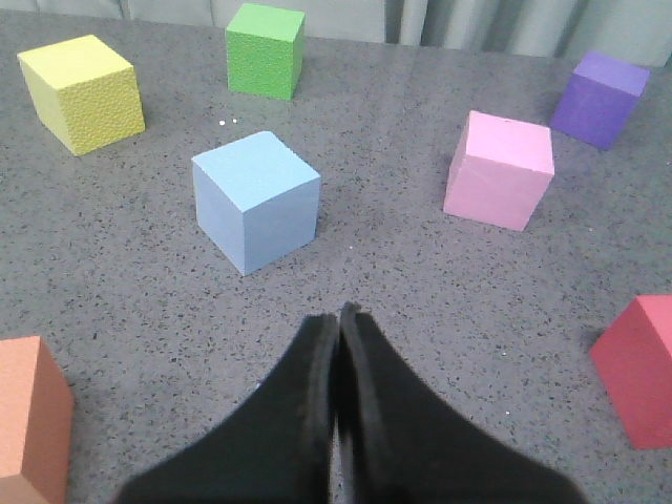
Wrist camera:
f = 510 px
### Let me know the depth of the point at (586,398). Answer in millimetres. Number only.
306

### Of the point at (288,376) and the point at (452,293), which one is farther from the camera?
point at (452,293)

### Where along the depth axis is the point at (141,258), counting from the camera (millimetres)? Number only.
340

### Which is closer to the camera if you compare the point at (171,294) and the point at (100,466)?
point at (100,466)

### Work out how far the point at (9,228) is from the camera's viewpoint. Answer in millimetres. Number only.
345

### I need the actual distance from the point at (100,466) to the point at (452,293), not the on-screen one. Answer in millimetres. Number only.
227

